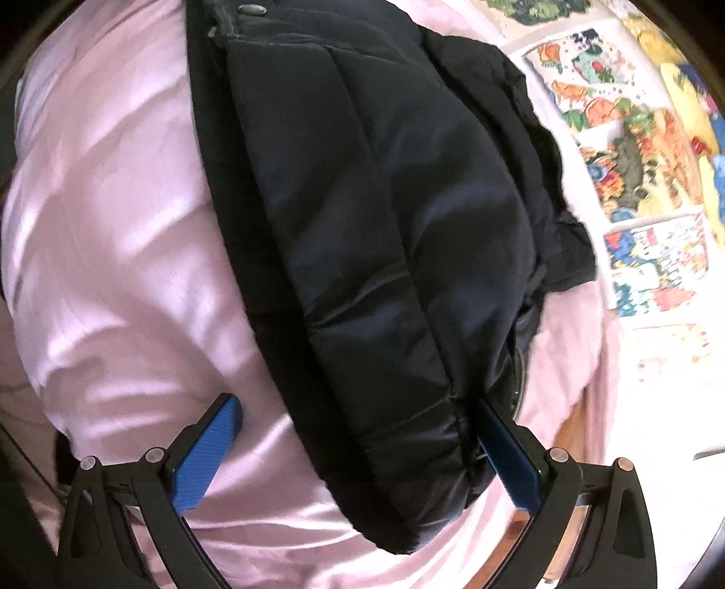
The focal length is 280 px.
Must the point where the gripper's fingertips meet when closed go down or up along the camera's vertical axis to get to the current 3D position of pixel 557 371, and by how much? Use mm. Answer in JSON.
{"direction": "down", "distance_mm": 39}

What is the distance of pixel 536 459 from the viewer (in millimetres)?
62

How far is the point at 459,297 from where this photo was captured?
0.10 metres

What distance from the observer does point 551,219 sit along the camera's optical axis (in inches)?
11.97

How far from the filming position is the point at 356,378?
0.09 m

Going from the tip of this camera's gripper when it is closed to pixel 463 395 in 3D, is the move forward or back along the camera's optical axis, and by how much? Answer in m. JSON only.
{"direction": "back", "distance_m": 0.027}

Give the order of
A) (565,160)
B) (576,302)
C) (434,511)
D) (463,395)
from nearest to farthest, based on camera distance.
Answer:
(434,511) < (463,395) < (576,302) < (565,160)

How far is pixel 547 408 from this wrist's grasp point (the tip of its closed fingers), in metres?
0.26

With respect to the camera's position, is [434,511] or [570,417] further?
[570,417]

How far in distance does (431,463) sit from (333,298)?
6.6 centimetres

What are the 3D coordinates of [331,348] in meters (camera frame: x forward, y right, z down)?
(0.086, -0.008, 0.011)

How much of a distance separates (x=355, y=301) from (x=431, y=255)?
0.03 meters

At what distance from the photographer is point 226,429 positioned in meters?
0.09

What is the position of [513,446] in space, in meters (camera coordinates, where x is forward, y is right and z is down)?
(0.072, 0.050, 0.044)

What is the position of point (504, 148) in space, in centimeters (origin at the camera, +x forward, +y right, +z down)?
(27.7, 18.9, -21.3)

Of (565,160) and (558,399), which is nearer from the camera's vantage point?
(558,399)

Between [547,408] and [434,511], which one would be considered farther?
[547,408]

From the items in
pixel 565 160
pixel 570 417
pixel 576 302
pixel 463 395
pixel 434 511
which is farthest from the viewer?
pixel 565 160

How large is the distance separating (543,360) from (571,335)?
0.10m

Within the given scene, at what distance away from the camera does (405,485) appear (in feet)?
0.27

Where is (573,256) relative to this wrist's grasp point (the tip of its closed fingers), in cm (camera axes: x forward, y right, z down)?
(21.5, 34.8, -12.8)

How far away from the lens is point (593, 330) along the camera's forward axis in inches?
13.62

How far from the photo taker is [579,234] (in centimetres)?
36.0

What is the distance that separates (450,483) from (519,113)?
18.96 inches

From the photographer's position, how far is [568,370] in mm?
294

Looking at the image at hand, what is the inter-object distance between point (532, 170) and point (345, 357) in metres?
0.37

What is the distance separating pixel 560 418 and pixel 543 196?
0.29m
